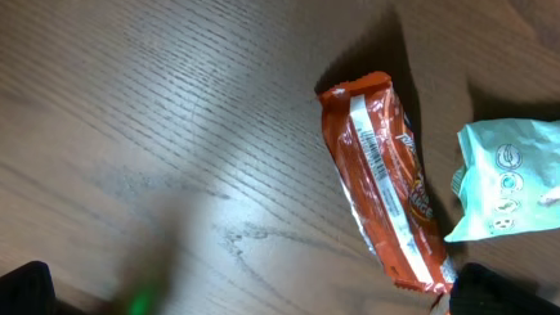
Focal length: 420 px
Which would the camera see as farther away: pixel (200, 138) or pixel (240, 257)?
pixel (240, 257)

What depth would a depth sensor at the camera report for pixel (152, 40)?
24.8 cm

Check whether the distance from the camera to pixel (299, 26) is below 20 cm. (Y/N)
N

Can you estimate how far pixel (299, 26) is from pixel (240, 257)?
18.5 cm

